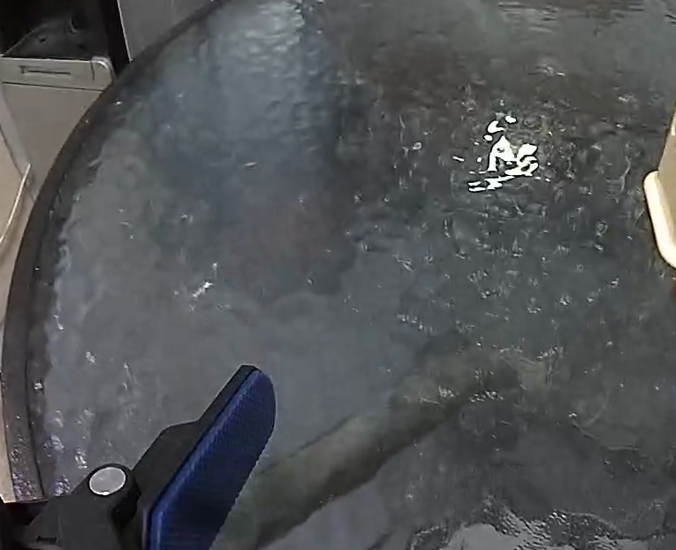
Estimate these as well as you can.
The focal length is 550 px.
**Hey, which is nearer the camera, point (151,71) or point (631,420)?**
For point (151,71) versus point (631,420), closer to the camera is point (631,420).

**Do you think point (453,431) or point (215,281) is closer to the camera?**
Depth-wise, of point (453,431) and point (215,281), the nearer is point (453,431).

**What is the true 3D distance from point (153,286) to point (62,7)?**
The distance separating point (153,286) and point (62,7) is roughly 70.2 cm.

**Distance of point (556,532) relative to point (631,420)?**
Taking depth into account, point (631,420) and point (556,532) are 4.8 cm apart.

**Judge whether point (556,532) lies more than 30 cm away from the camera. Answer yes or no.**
No

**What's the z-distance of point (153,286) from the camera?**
Relative to the camera, point (153,286) sits at a depth of 21.8 cm.

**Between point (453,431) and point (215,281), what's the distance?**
The 3D distance between point (453,431) and point (215,281) comes to 10.9 cm.

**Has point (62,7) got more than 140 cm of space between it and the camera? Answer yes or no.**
No

